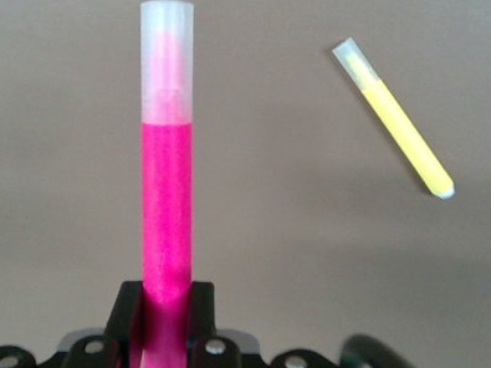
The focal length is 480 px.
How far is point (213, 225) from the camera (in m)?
0.359
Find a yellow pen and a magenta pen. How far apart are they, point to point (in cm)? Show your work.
Yellow pen: at (348, 54), depth ≈ 32.5 cm
Magenta pen: at (165, 24), depth ≈ 14.0 cm
Difference across the image ≈ 11.3 cm
Depth difference = 32.5 − 14.0 = 18.5 cm
Distance = √(difference across the image² + depth difference²) = √(11.3² + 18.5²) = 21.7 cm
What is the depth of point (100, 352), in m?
0.115
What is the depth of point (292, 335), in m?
0.370
